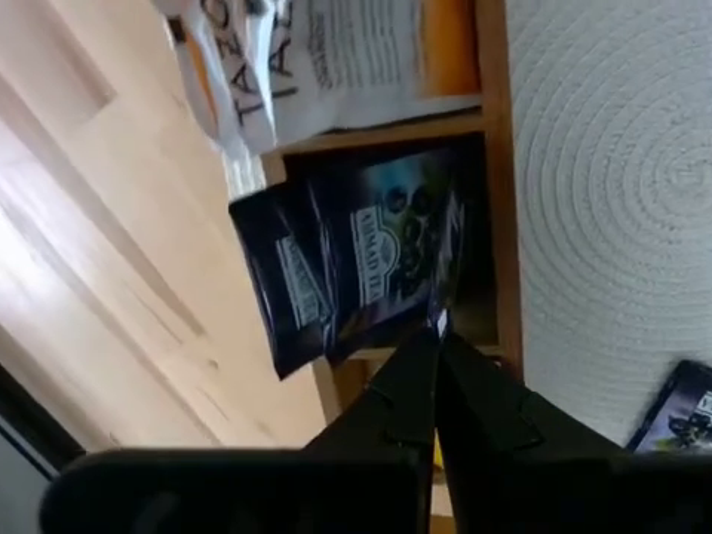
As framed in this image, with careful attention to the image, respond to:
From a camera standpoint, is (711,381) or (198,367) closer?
(711,381)

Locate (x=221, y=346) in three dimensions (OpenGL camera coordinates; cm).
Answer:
(-7.3, -4.3, -26.9)

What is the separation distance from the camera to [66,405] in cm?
32.4

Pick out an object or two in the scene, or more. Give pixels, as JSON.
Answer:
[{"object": "dark sachet", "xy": [365, 260]}]

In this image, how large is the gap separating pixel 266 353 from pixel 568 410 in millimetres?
158

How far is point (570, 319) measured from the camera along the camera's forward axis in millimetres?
207

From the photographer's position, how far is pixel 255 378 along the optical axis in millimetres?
271

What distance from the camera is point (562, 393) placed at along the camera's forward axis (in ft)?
0.73

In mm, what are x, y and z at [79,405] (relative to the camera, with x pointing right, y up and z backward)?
(-176, -89, -320)

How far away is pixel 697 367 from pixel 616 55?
0.14m

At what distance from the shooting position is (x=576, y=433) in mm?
59

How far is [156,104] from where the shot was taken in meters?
0.23

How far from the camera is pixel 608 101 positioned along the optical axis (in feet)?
0.56

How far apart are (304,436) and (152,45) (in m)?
0.21

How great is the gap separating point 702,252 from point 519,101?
0.10m

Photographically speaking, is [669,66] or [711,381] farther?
[711,381]

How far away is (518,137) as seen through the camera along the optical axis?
18.5cm

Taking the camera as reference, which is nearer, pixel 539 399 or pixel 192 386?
pixel 539 399
